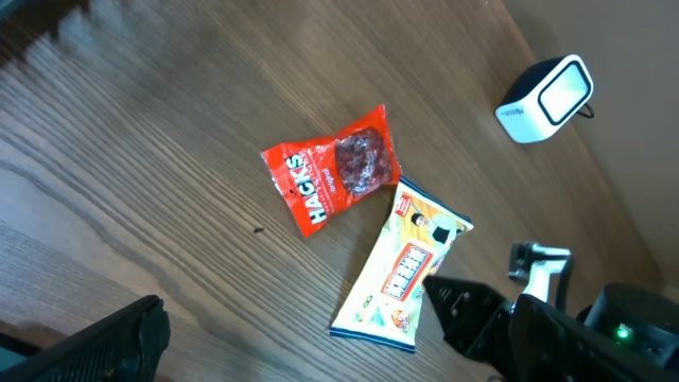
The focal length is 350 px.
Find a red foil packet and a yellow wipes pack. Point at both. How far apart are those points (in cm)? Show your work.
Red foil packet: pixel (329, 169), depth ≈ 40.9 cm
Yellow wipes pack: pixel (378, 317), depth ≈ 49.0 cm
Gap in the image plane ≈ 21.7 cm
Depth gap = 49.0 - 40.9 = 8.1 cm
Straight-line distance = √(gap in the image plane² + depth gap²) = √(21.7² + 8.1²) = 23.2 cm
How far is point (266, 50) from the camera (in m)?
0.397
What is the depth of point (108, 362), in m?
0.072
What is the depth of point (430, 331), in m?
0.549
